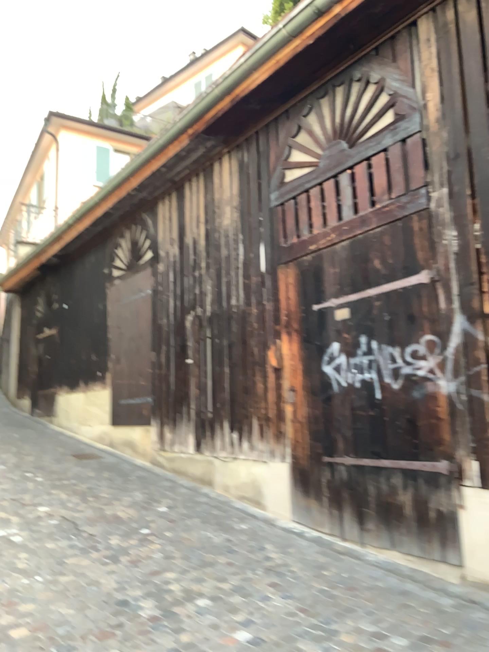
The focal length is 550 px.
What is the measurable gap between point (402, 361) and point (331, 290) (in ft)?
3.32

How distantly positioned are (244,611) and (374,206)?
10.5 ft

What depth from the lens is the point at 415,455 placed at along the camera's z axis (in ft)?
13.5

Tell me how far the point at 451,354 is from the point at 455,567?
4.86 ft

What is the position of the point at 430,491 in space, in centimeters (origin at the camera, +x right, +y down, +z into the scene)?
(135, 122, 400)

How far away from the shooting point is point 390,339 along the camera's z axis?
172 inches

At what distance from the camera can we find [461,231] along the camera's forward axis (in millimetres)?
3875

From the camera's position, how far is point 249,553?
173 inches

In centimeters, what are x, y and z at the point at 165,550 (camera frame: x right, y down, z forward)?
(-64, 181, 441)

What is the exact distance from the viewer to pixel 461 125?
3.93 metres

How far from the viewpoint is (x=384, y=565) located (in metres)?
4.16

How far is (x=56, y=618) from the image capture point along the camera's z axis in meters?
3.23

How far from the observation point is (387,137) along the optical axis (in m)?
4.50

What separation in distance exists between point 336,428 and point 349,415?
0.19 metres

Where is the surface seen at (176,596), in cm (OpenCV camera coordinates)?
(-45, 176, 356)

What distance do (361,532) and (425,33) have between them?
13.1 feet

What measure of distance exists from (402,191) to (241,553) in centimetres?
315

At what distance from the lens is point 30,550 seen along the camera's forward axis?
14.2 ft
